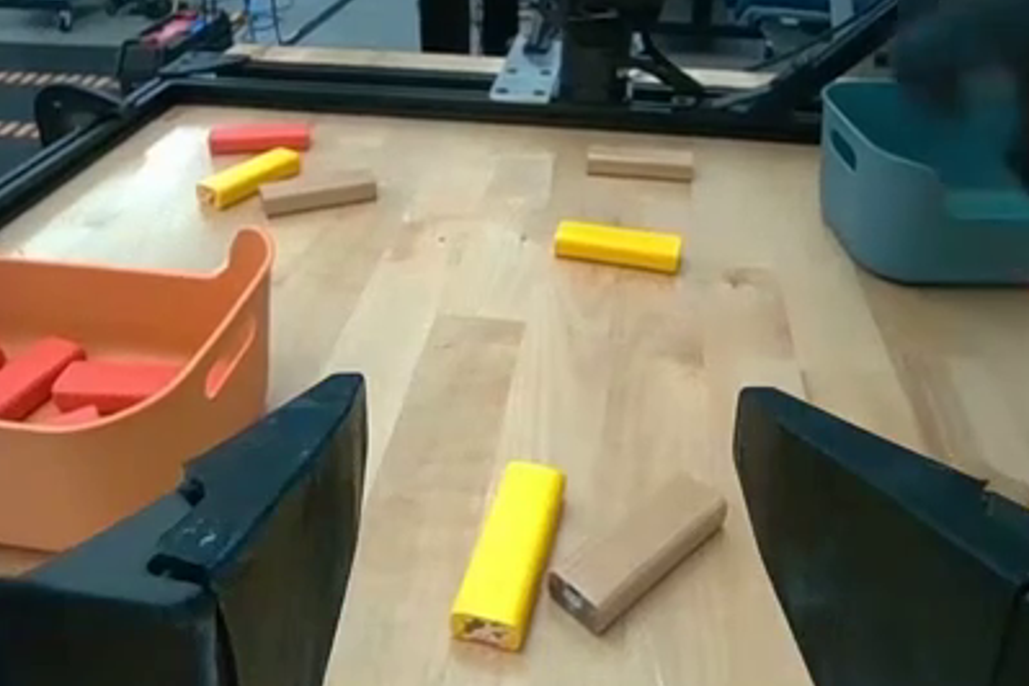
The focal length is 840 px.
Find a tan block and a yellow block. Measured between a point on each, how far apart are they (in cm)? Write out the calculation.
Tan block: pixel (638, 553), depth ≈ 30.2 cm
Yellow block: pixel (509, 550), depth ≈ 30.3 cm
Gap in the image plane ≈ 4.7 cm
Depth gap = 30.3 − 30.2 = 0.1 cm
Straight-line distance = √(gap in the image plane² + depth gap²) = √(4.7² + 0.1²) = 4.7 cm
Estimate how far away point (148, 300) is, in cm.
39.8
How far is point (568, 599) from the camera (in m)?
0.293
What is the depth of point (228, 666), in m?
0.063
